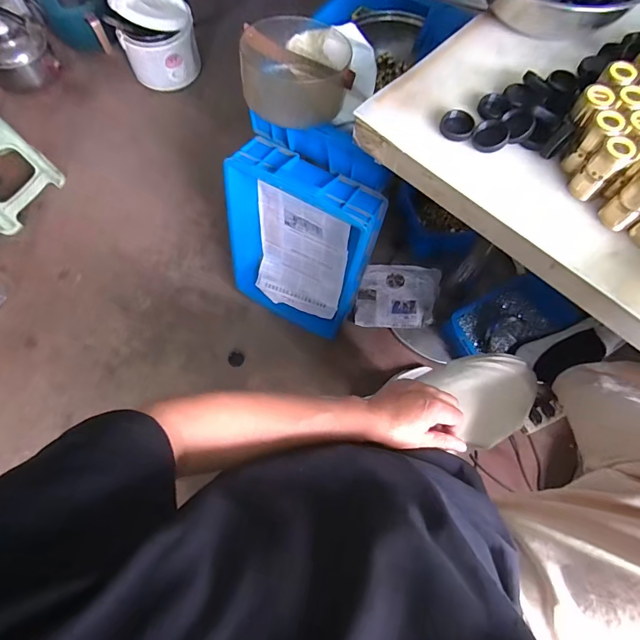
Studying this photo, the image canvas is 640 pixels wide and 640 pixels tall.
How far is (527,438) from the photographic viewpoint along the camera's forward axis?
112.1cm

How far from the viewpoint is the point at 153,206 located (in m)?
1.457

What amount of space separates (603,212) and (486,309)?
76.5cm

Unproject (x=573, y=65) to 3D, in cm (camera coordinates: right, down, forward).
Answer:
(38.1, -38.2, 60.6)

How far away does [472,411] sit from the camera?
56.8 centimetres

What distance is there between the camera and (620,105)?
498 mm

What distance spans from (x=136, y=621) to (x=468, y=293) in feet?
3.682

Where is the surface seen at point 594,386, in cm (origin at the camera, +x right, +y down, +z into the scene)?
(40.3, 9.8, 58.7)

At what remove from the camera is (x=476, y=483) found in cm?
46.2

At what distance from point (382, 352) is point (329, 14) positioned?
899mm

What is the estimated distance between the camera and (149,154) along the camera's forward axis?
1549mm

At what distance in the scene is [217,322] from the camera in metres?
1.252

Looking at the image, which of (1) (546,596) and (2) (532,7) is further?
(2) (532,7)

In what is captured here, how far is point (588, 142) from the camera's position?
0.498 metres

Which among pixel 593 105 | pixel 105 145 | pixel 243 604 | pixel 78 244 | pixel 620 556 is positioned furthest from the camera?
pixel 105 145

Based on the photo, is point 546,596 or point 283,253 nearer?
point 546,596

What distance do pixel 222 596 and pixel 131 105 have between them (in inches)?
72.97

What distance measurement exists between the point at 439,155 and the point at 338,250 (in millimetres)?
527

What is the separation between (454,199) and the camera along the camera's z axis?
0.556 metres

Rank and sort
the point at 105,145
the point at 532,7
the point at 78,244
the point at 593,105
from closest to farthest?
1. the point at 593,105
2. the point at 532,7
3. the point at 78,244
4. the point at 105,145

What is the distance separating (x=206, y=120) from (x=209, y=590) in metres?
1.707

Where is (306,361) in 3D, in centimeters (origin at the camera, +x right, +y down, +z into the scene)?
(-4.0, 12.7, 120.8)

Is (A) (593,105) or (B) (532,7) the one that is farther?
(B) (532,7)
